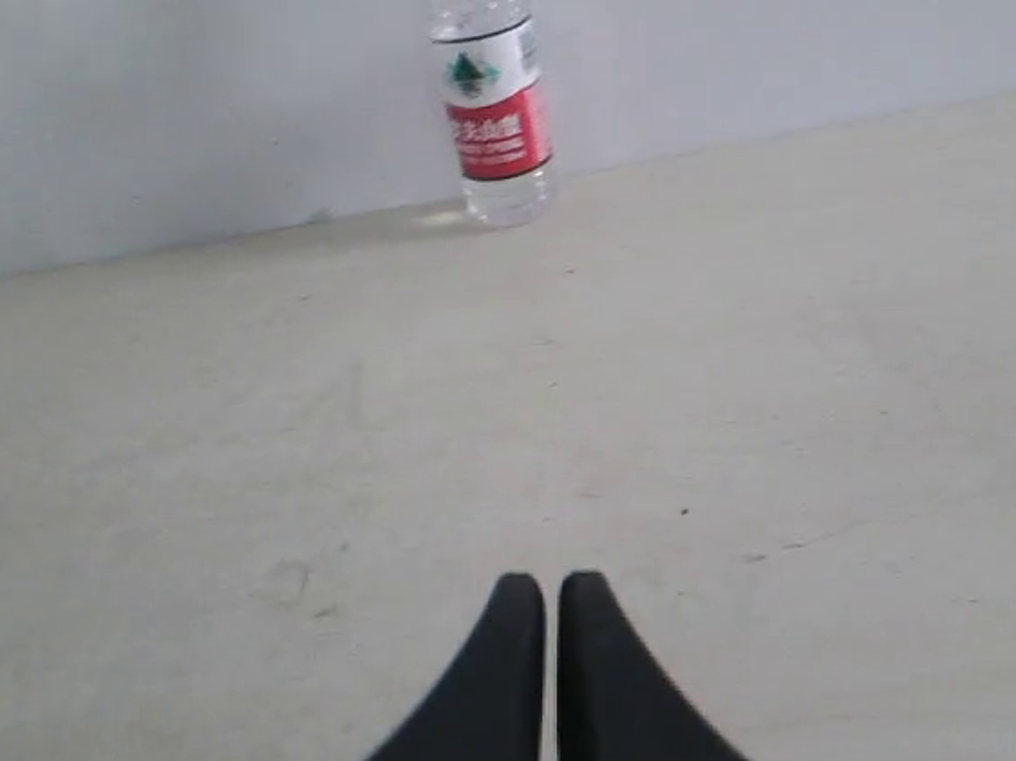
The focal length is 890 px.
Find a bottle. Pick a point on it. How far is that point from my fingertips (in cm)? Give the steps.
Where the fingertips would meet: at (555, 634), depth: about 12.0 cm
Bottle: at (483, 37), depth: about 53.6 cm
Ahead = object depth - fingertip depth = 53.6 - 12.0 = 41.6 cm
Right of the fingertips: about -4.5 cm
Down from the fingertips: about -24.8 cm
Total distance = sqrt(ahead^2 + right^2 + down^2) = sqrt(41.6^2 + (-4.5)^2 + (-24.8)^2) = 48.6 cm
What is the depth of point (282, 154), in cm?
65.7
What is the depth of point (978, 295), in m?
0.450
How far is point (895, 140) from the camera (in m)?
0.610
